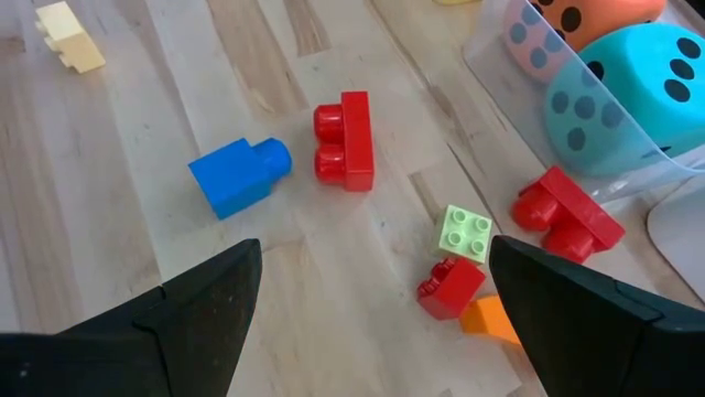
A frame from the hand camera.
Q: Which of right or left would make the claim 'the blue block at (238, 172) isn't on the gripper's ___' the truth, judging by the camera view?
A: Right
Q: If the red block at (344, 163) is nudged a bit to the right in the camera view, does the horizontal gap between it and the blue block at (238, 172) shrink?
A: No
Q: Were the wrist camera rolled upside down about its lens axis, would the lime green block at (464, 227) show up to the right or left of the red block at (344, 163)?
A: Left
Q: Scanning the photo from top to bottom, do you reach the red block at (344, 163) after the lime green block at (464, 227)?
A: No
